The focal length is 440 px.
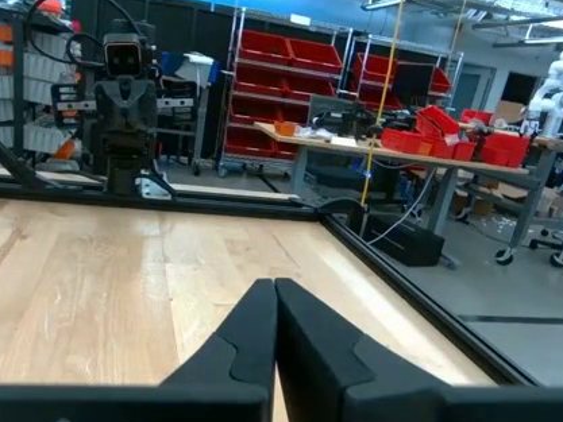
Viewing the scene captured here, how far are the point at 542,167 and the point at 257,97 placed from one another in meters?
2.456

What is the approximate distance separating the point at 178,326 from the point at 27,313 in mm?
141

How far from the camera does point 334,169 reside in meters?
3.435

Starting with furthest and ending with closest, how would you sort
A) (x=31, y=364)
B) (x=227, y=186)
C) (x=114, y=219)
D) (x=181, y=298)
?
(x=227, y=186) > (x=114, y=219) > (x=181, y=298) > (x=31, y=364)

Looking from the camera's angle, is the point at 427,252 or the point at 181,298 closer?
the point at 181,298

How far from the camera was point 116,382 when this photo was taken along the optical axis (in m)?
0.320

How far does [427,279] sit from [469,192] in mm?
1596

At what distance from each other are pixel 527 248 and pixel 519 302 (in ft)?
4.266

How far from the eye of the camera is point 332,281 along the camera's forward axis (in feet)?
1.900

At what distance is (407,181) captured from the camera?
14.179 feet

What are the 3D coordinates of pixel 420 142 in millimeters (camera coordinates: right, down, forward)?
(841, -422, 2815)

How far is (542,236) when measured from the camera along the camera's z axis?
13.010 ft

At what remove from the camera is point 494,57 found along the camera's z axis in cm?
580.5

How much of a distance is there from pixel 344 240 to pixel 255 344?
0.670 meters

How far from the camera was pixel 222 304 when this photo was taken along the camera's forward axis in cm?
46.8

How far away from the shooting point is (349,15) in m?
5.139

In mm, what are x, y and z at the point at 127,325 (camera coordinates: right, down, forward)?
(-145, 108, 394)

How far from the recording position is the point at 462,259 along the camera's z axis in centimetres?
334.5

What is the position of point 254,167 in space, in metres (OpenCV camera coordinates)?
(-0.310, -0.471, 4.799)

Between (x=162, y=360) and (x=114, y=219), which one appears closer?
(x=162, y=360)

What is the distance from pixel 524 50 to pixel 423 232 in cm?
398.1

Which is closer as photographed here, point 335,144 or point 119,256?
point 119,256

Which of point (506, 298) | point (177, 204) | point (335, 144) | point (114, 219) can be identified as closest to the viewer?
point (114, 219)
